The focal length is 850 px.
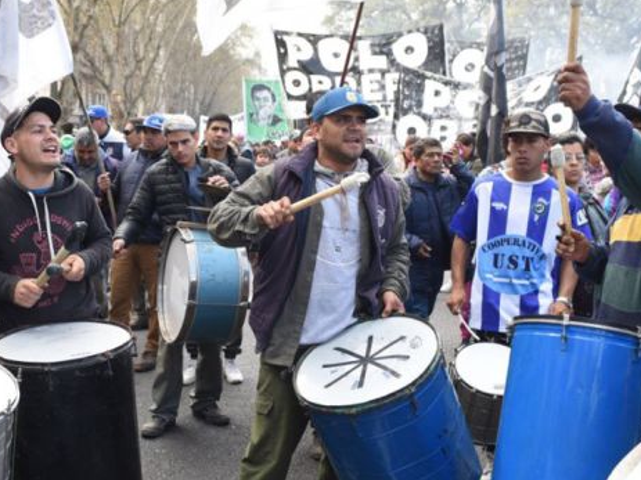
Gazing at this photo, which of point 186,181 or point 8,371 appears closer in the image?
point 8,371

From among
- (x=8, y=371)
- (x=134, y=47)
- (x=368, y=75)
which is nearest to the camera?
(x=8, y=371)

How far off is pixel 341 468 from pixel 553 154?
1.46m

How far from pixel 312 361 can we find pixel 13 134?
1777 millimetres

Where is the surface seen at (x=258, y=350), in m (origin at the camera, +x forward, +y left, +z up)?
(3.80, 0.28, -0.50)

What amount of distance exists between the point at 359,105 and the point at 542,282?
1.87 meters

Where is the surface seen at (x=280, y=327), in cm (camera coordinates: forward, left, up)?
(364, 17, -38)

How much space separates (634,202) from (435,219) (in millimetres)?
3102

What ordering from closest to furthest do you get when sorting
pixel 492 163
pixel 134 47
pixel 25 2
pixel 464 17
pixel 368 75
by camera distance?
pixel 492 163
pixel 25 2
pixel 368 75
pixel 134 47
pixel 464 17

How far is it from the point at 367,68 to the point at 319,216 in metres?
10.8

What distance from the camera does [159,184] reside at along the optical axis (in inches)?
260

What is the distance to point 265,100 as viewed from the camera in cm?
2044

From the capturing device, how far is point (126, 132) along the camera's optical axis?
12479 millimetres

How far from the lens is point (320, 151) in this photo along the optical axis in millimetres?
3836

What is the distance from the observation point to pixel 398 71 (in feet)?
46.2

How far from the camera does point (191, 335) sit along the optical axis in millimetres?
5155

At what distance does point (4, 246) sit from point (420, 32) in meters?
11.1

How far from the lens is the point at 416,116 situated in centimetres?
1404

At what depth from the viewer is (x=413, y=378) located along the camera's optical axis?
310 cm

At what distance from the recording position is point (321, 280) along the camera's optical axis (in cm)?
370

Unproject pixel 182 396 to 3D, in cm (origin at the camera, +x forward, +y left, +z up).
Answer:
(645, 107, -121)

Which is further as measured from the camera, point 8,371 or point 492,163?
point 492,163

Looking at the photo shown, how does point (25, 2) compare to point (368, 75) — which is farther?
point (368, 75)
